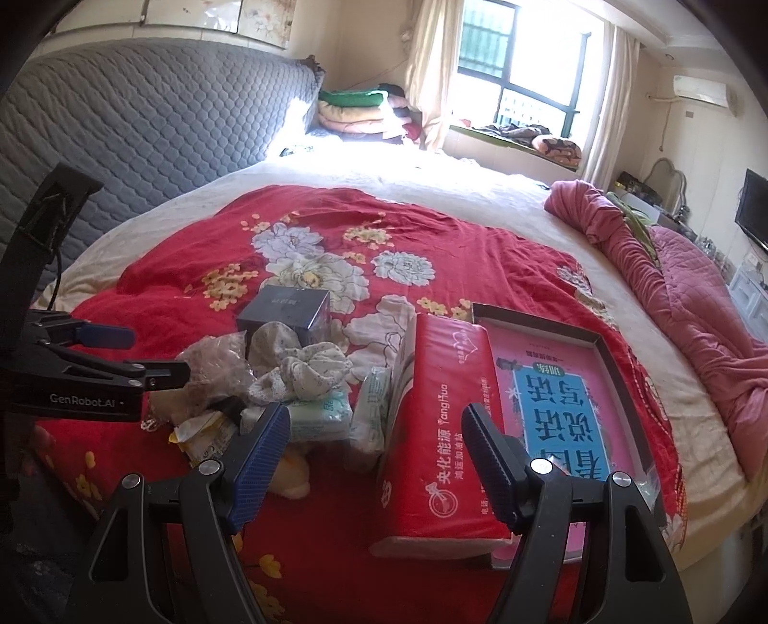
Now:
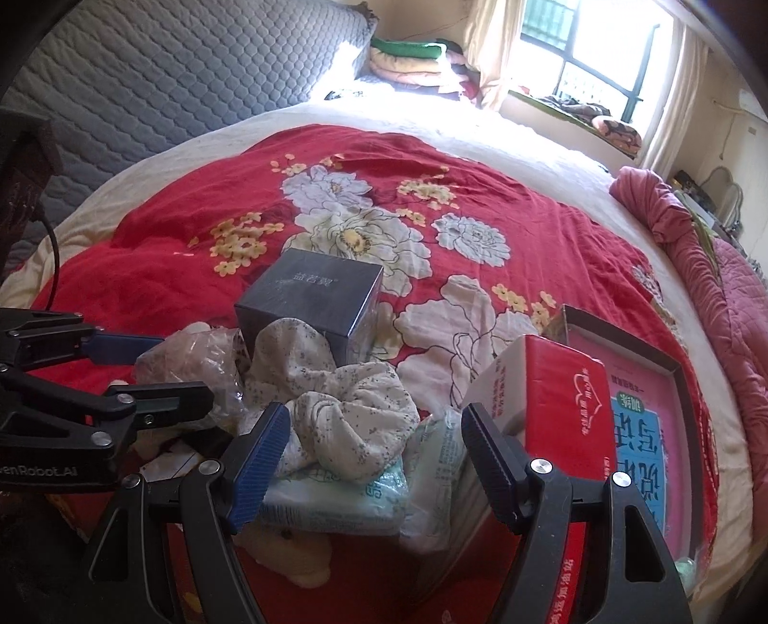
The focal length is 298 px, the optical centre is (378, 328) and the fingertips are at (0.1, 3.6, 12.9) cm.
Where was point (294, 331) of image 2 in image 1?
[276, 328]
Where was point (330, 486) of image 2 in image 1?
[303, 407]
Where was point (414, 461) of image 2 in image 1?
[356, 398]
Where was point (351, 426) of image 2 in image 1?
[313, 369]
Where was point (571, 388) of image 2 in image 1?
[451, 339]
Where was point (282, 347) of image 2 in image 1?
[270, 338]
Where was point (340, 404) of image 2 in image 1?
[306, 362]
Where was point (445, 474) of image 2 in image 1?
[373, 399]
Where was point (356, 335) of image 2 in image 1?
[314, 331]
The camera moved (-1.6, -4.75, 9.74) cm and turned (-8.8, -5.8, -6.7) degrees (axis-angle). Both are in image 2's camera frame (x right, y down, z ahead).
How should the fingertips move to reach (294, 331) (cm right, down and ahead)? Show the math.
Same point in image 1: (276, 328)
Lens distortion: small
Without the rotation = (276, 328) rotated by (8.8, 5.8, 6.7) degrees = (311, 273)
Shift in y = 273 - 331 = -58 px
Pixels from centre = 273 - 328 = -55 px
Depth = (focal length * move down - pixels from centre * move ahead) / shift = (298 * (-4.75) - (-55) * 9.74) / (-58) = (-1415.5 - (-535.7)) / (-58) = -879.8 / (-58) = 15.2 cm
Right of the camera = (x - centre x) * depth / focal length = (294 - 378) * 15.2 / 298 = -4.3 cm
Down from the camera = (y - centre y) * depth / focal length = (331 - 328) * 15.2 / 298 = 0.2 cm
Offset = (right, down, depth) - fingertips = (-4.3, 0.2, 15.2) - (0.1, 3.6, 12.9) = (-4.4, -3.4, 2.3) cm
Between the fingers? no
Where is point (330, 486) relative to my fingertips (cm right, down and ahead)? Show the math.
Same point in image 1: (303, 407)
Lens distortion: too large to triangulate
Depth by eye ≈ 10.9 cm
Right of the camera ≈ -2.0 cm
Down from the camera ≈ 6.5 cm
Offset = (right, down, depth) - fingertips = (-2.0, 6.5, 10.9) - (0.1, 3.6, 12.9) = (-2.1, 2.9, -2.0) cm
Between the fingers? no
